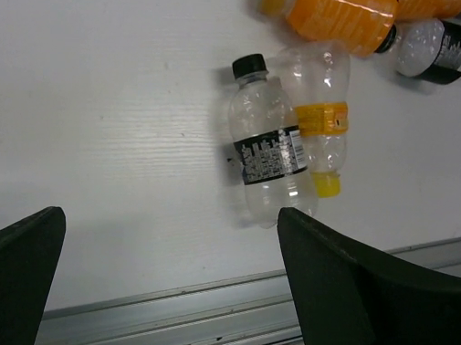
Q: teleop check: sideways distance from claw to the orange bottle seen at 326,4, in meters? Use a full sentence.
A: The lateral offset of the orange bottle seen at 326,4 from the gripper fingertips is 0.131 metres right.
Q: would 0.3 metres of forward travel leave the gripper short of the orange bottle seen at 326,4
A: no
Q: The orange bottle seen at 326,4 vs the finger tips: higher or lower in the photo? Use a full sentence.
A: In the photo, the orange bottle seen at 326,4 appears higher than the finger tips.
